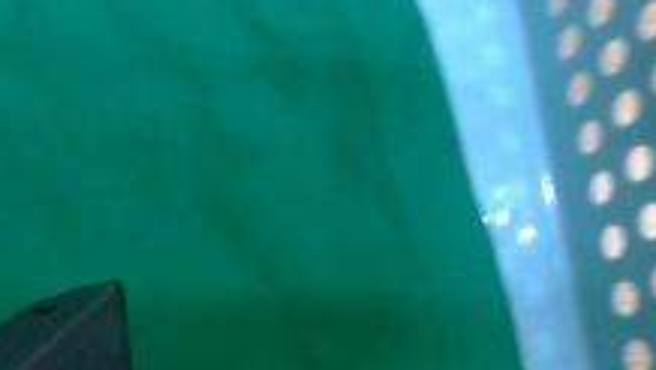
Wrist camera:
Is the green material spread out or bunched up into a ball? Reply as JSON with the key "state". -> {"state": "spread out"}
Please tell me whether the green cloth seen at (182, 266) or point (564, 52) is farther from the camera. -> point (564, 52)
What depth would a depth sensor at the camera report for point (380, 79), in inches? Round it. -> around 6 inches
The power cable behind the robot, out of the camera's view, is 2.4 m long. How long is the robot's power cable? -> 2.4 m
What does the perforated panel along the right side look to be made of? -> Plastic, it seems
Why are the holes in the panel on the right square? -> They aren't square; they're rounded.
